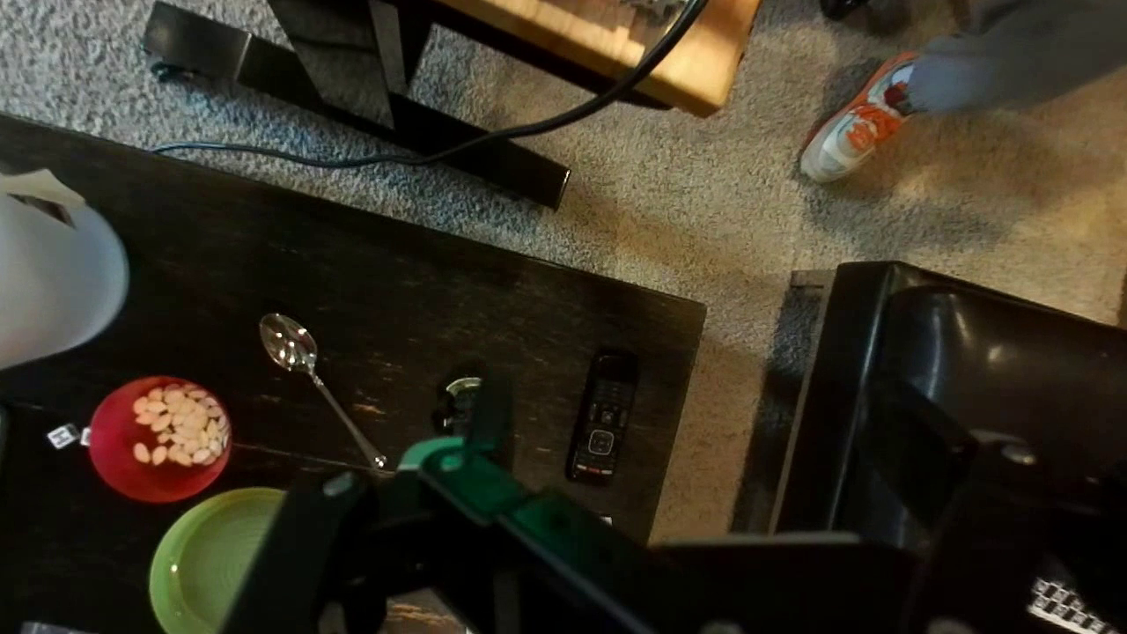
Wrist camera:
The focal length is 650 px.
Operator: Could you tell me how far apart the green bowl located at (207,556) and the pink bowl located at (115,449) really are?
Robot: About 13.9 centimetres.
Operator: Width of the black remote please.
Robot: About 5.2 centimetres.
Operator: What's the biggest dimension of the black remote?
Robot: About 15.4 centimetres.
